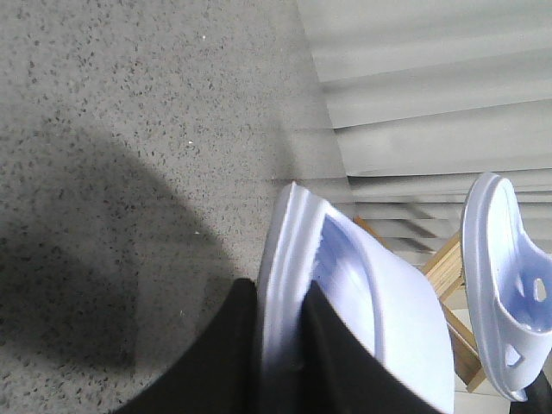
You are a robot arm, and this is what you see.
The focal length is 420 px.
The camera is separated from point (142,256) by 234 mm.
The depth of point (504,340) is 332 mm.
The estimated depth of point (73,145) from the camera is 189 mm.
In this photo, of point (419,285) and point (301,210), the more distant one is point (419,285).
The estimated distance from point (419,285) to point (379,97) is 581 mm.
